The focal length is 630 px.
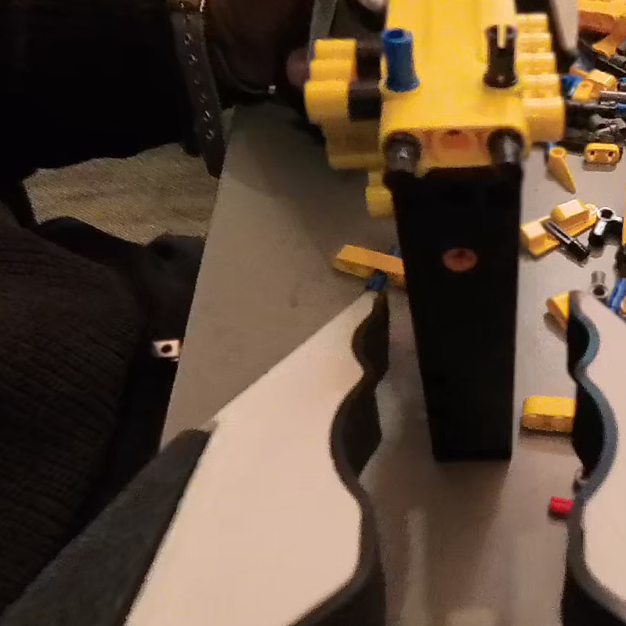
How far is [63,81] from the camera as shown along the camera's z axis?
1.232 ft

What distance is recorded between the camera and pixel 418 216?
114 millimetres

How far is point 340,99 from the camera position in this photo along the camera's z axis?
0.117 metres

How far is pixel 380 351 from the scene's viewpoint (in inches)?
4.85

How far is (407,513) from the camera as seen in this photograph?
0.180 meters

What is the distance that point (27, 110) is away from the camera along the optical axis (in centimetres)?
38.7

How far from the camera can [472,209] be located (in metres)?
0.110
